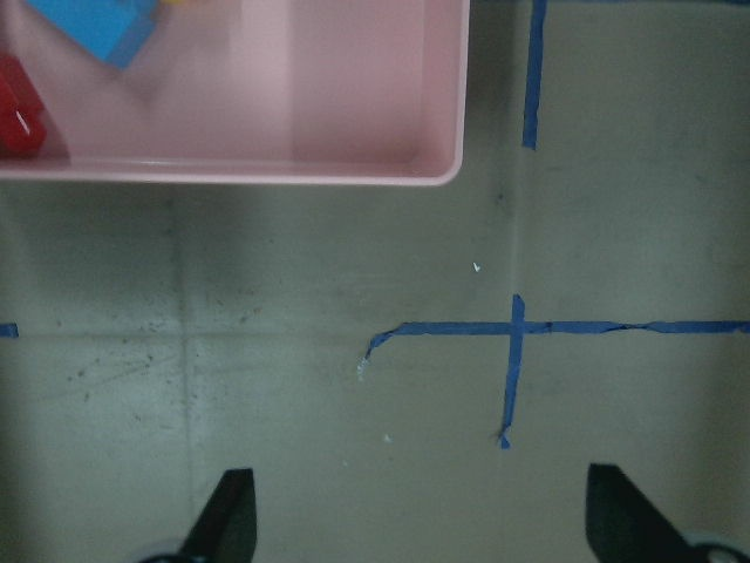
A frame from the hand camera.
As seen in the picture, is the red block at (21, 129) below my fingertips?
no
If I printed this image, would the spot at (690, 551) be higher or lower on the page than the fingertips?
lower
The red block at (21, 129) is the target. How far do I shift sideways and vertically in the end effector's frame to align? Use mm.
left 242 mm, up 134 mm
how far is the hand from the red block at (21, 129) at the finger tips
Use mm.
343 mm
